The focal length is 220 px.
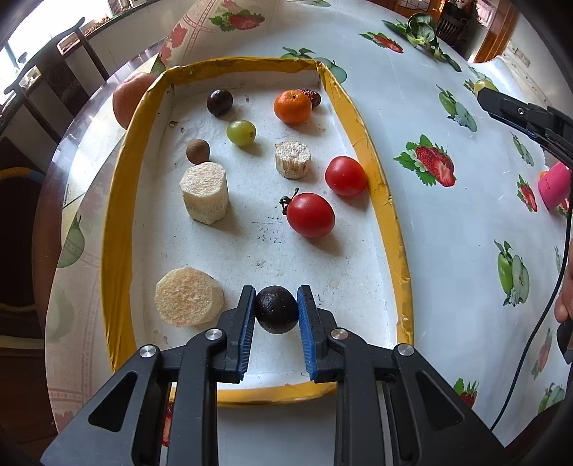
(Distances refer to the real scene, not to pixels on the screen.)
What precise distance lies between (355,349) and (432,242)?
14.9cm

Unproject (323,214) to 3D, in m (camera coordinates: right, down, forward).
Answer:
(0.031, -0.014, 0.140)

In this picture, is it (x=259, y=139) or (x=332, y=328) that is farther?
(x=259, y=139)

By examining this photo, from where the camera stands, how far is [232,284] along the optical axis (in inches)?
5.89

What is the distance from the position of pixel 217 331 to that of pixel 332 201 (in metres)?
0.13

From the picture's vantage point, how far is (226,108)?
196 millimetres

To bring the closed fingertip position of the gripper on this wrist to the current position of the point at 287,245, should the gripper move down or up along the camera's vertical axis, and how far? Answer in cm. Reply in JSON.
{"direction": "up", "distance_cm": 2.7}

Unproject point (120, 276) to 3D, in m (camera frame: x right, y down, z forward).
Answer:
(-0.105, 0.028, 0.121)

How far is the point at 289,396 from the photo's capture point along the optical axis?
87 mm

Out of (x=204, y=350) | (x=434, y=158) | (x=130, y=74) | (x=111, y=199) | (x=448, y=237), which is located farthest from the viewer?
(x=130, y=74)

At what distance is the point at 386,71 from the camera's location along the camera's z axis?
228 millimetres

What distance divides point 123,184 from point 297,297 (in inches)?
5.82

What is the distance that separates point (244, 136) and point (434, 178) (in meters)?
0.20

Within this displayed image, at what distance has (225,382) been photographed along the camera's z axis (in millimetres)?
66

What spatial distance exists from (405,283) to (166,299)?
0.478ft

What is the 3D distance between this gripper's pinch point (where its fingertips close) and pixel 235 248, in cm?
4.7

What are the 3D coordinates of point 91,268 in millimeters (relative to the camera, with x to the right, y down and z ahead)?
(-163, 29, 144)

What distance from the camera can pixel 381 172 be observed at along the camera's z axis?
0.451ft

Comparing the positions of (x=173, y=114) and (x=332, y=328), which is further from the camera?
(x=173, y=114)

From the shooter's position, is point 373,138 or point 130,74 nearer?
point 373,138

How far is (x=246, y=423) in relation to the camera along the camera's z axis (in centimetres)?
12.0

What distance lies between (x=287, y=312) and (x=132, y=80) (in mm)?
270

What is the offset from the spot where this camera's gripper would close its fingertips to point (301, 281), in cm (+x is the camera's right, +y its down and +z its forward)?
(1.8, -0.3, 1.9)

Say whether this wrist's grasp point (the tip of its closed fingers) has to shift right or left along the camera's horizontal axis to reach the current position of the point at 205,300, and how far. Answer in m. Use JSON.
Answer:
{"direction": "left", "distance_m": 0.040}

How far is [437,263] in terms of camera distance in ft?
0.51

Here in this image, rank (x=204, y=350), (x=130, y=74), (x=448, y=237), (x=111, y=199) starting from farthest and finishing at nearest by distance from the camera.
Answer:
(x=130, y=74) → (x=448, y=237) → (x=111, y=199) → (x=204, y=350)

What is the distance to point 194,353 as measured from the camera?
0.218 feet
